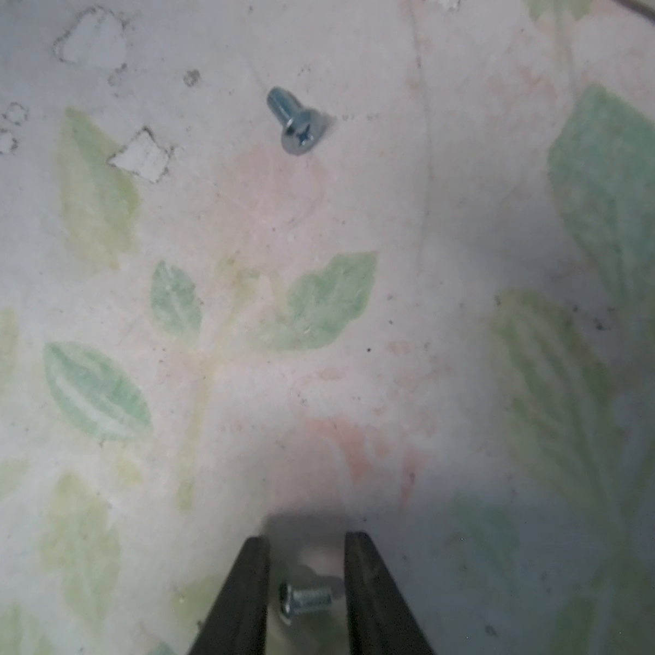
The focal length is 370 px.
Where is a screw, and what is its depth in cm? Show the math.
Pixel: (301, 121)
Opposite edges: (270, 110), (316, 141)
Apparent size = √((316 - 270)² + (141 - 110)²) = 55 px
Actual size ≈ 1.5 cm
Distance from the camera = focal length × actual size / apparent size = 370 × 1.5 / 55 = 10.1 cm
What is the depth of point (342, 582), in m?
0.098
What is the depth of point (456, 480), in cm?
9.7
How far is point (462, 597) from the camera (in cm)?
9.6
